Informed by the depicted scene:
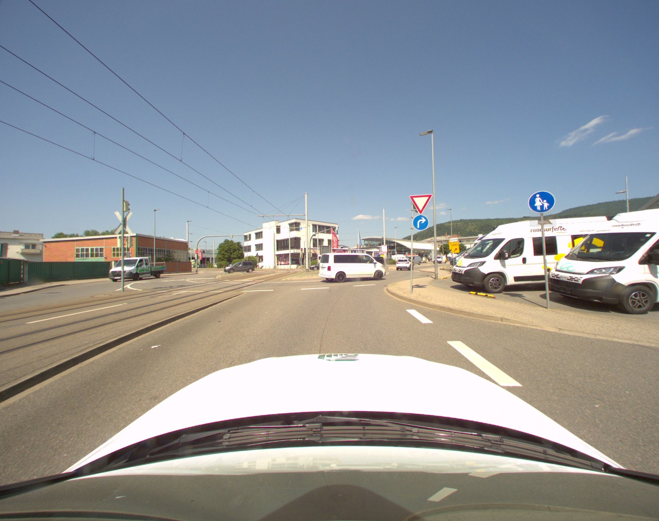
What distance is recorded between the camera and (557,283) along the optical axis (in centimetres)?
712

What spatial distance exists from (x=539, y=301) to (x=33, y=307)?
1733 cm

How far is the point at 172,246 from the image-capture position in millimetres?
43431

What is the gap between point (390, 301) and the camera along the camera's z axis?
29.2 ft

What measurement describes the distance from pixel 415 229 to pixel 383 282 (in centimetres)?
695

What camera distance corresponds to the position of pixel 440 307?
7312 millimetres

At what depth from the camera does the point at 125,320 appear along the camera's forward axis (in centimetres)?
649

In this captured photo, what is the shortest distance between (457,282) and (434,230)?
18.8 feet

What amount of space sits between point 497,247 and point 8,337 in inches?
525

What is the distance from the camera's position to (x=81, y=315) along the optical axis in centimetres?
735

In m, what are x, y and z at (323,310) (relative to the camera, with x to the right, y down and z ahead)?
(-0.17, 1.51, 7.65)

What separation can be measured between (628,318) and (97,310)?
14538 mm

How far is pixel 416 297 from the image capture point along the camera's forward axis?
8.89 metres

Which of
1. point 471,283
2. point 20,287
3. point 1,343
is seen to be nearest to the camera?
point 1,343

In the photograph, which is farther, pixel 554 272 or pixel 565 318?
pixel 554 272

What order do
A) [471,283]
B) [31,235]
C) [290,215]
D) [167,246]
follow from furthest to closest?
[31,235]
[167,246]
[290,215]
[471,283]

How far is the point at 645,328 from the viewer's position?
4956 mm

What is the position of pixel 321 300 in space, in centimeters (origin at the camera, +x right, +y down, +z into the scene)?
(-31, 149, 934)

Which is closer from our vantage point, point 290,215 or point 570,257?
point 570,257

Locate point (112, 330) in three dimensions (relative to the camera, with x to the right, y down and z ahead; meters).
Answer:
(-4.70, 1.49, 5.51)

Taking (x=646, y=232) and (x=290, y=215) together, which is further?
(x=290, y=215)

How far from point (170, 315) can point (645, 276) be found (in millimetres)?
12248

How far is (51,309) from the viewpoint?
8818 mm
